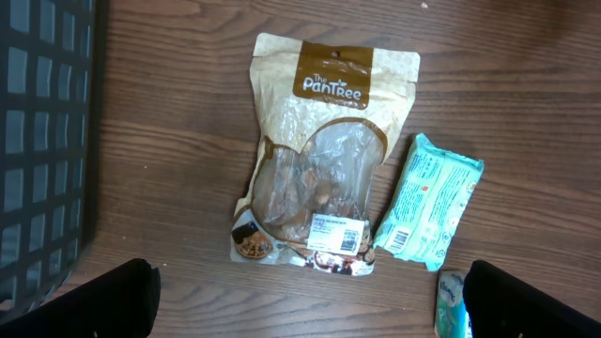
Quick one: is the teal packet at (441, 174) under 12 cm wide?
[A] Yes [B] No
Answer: A
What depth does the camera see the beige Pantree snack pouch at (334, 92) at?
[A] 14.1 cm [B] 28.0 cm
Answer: B
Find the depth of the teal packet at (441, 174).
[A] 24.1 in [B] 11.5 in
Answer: B
